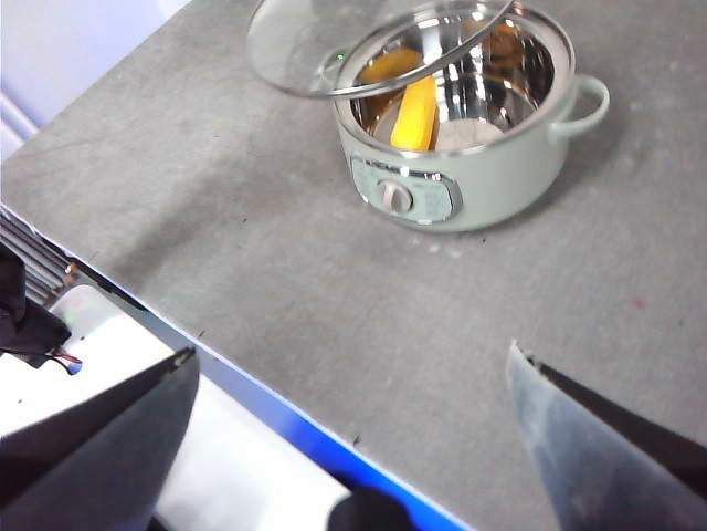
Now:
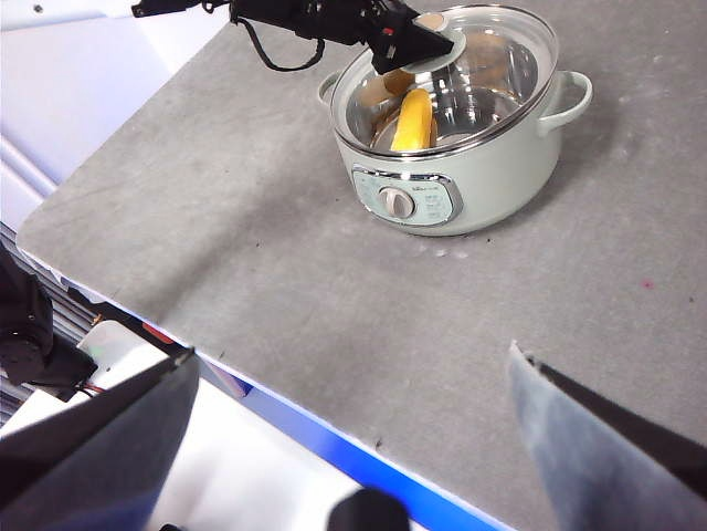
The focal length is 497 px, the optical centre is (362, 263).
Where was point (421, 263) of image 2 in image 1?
[413, 258]
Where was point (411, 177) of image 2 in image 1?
[411, 173]
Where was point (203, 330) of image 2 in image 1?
[183, 305]
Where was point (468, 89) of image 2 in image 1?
[479, 77]
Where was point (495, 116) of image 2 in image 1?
[503, 111]
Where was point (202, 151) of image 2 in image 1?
[192, 110]
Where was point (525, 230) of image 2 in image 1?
[522, 234]
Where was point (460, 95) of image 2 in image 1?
[469, 83]
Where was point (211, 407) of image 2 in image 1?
hidden
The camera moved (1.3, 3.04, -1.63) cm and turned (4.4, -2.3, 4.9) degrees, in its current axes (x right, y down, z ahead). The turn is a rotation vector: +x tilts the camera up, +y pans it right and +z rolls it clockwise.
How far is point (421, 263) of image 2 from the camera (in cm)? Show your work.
In image 1: (413, 258)
Lens distortion: small
With the camera's turn undone = (413, 258) rotated by (-4.4, 2.3, -4.9) degrees = (434, 291)
Parallax in y = 291 - 263 = 28 px
Pixels from centre = 291 - 263 = 28 px
Depth = (focal length * move down - pixels from centre * move ahead) / parallax = (497 * 3.04 - 28 * (-1.63)) / 28 = (1510.88 - (-45.64)) / 28 = 1556.52 / 28 = 55.6 cm
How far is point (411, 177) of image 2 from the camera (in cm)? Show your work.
In image 1: (411, 173)
Lens distortion: small
With the camera's turn undone = (411, 173) rotated by (-4.4, 2.3, -4.9) degrees = (424, 207)
Parallax in y = 207 - 177 = 30 px
Pixels from centre = 207 - 263 = -56 px
Depth = (focal length * move down - pixels from centre * move ahead) / parallax = (497 * 3.04 - (-56) * (-1.63)) / 30 = (1510.88 - 91.28) / 30 = 1419.6 / 30 = 47.3 cm
